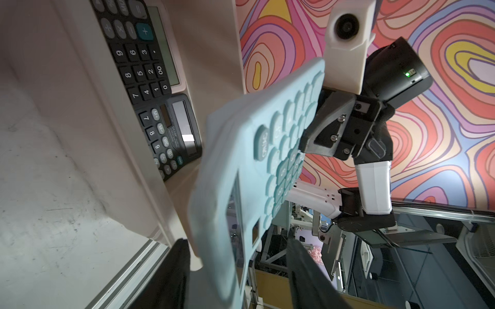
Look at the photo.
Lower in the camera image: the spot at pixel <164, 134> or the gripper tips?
the gripper tips
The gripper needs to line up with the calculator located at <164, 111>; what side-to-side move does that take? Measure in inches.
left by 5.0 in
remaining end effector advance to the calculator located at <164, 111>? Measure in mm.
197 mm
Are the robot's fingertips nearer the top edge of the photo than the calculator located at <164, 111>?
no
